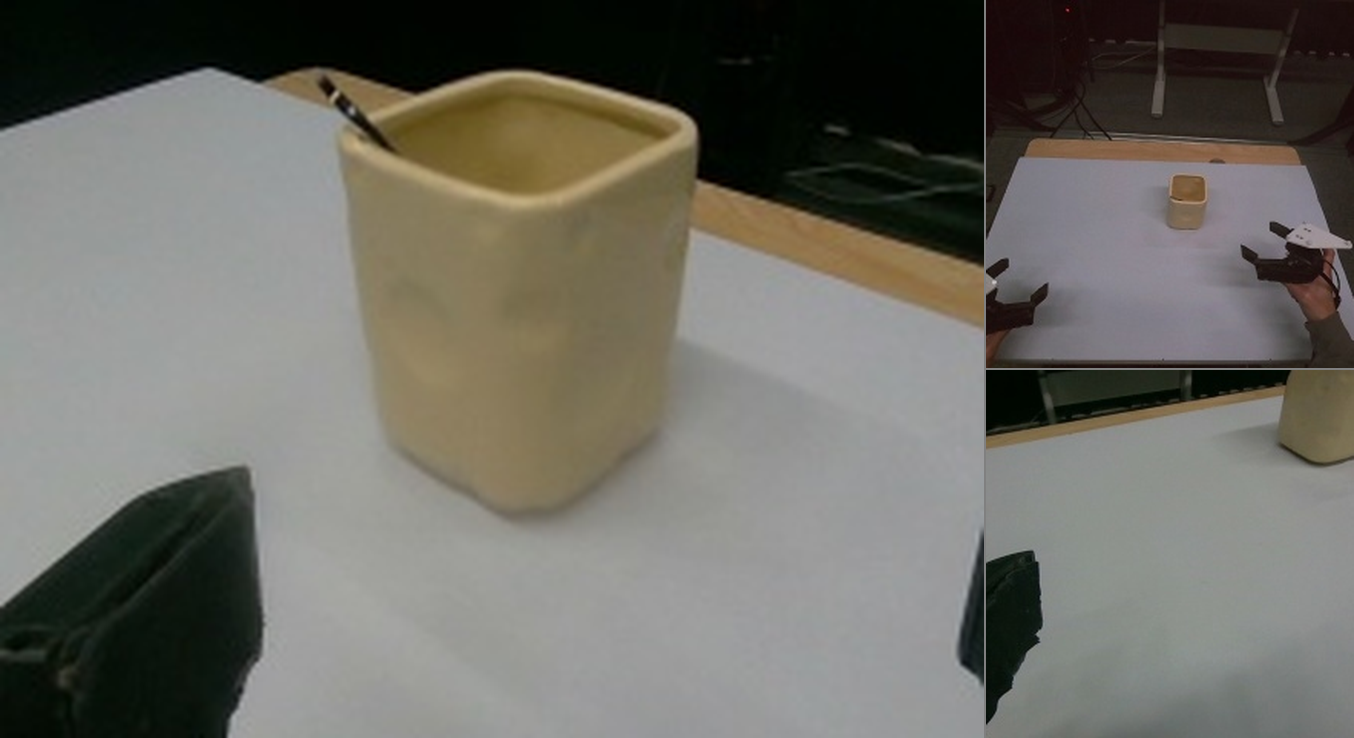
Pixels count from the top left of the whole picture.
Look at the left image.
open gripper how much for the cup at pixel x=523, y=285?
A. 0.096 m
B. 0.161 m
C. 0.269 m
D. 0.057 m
A
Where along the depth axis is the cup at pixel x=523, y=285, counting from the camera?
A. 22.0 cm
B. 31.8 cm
A
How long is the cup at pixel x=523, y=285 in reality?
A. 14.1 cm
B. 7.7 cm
A
